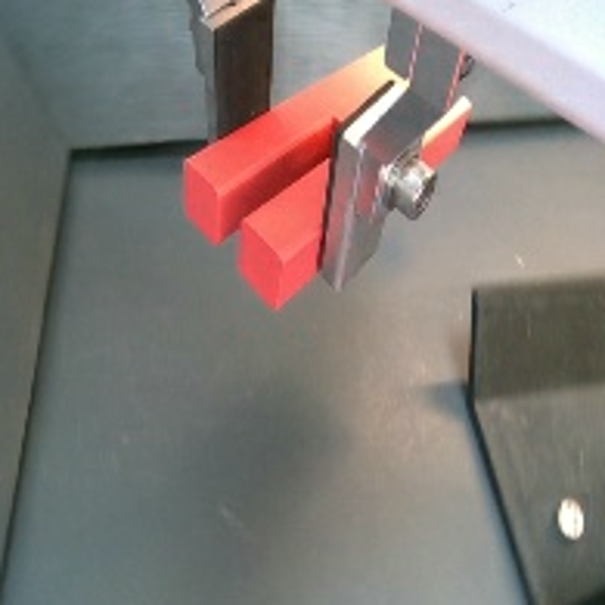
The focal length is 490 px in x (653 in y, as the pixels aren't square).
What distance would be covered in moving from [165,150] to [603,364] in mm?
254

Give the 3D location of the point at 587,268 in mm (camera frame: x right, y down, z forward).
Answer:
(161, -15, 289)

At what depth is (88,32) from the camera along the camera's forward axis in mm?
277

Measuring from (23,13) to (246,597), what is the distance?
0.883 feet

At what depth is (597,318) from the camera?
0.237 meters

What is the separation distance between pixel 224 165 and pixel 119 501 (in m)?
0.122

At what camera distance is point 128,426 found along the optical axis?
0.217 metres

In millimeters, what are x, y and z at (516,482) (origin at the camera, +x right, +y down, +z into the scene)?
(92, 58, 217)

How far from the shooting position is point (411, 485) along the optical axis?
0.219 m

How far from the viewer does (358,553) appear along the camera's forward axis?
203 mm

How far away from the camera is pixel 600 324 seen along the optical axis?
0.781 ft

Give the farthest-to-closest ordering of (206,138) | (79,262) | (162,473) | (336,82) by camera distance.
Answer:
(206,138) > (79,262) > (162,473) > (336,82)

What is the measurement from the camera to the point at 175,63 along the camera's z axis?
0.944 ft

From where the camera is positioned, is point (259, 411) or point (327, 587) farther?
point (259, 411)

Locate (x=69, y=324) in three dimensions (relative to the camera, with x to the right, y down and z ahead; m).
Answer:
(-0.119, 0.008, 0.238)

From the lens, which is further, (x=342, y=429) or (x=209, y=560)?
(x=342, y=429)

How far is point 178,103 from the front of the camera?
29.1cm

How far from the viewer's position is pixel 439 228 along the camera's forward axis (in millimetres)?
293

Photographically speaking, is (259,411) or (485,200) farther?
(485,200)

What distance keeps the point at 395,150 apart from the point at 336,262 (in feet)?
0.104

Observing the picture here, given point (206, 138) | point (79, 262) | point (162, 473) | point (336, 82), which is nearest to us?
point (336, 82)

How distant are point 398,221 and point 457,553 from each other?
0.468 ft
